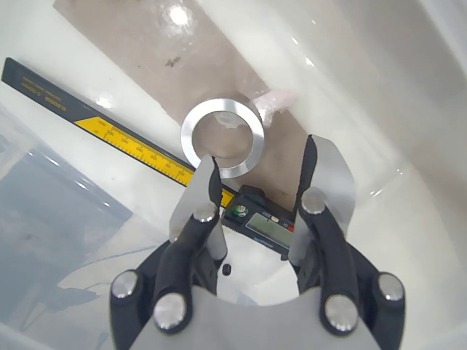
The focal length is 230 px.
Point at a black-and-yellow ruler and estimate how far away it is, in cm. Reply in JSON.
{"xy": [18, 76], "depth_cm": 12.2}
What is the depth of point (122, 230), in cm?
17.1
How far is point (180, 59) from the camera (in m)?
0.127
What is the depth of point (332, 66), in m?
0.130
